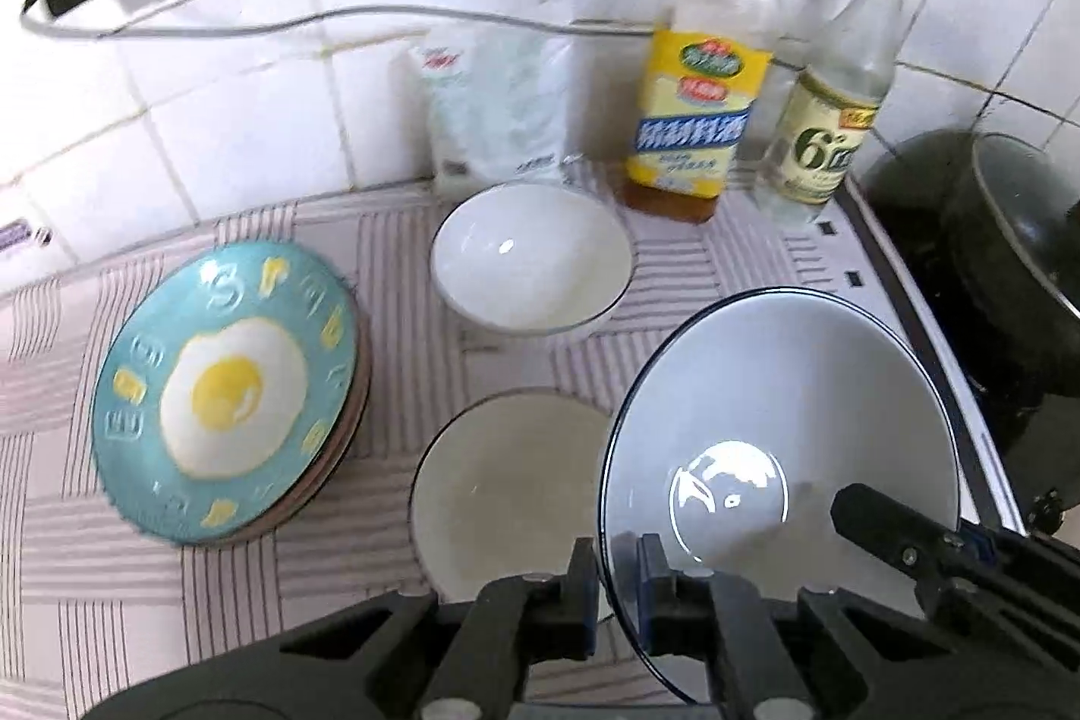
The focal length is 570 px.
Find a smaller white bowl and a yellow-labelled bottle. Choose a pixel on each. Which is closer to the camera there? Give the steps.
Smaller white bowl: pixel (533, 259), depth ≈ 35.8 cm
Yellow-labelled bottle: pixel (710, 53), depth ≈ 28.4 cm
Compare the depths: 28.4 < 35.8
Closer to the camera: yellow-labelled bottle
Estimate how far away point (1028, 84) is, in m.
0.389
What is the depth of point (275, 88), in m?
0.296
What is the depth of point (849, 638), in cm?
7.5
